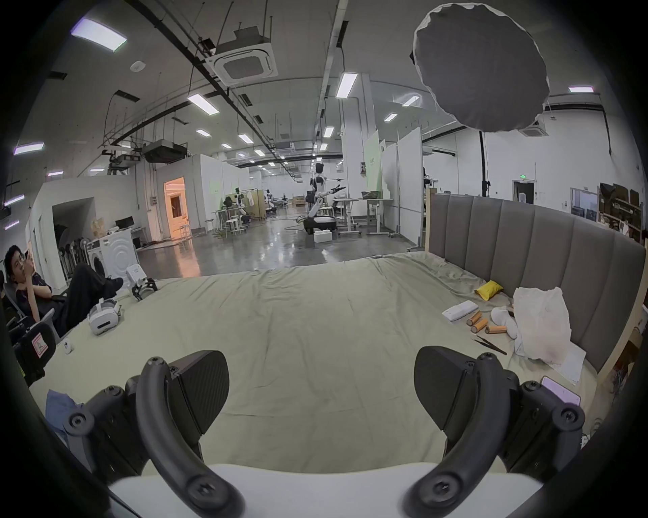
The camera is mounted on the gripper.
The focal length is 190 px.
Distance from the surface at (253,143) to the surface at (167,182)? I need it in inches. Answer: Around 145.7 in
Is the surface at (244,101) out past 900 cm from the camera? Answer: No
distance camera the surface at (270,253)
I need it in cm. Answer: Around 316.6 cm
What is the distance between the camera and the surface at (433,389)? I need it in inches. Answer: Around 2.8 in
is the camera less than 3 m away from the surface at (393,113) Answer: No
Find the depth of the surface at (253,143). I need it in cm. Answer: Around 626.7 cm
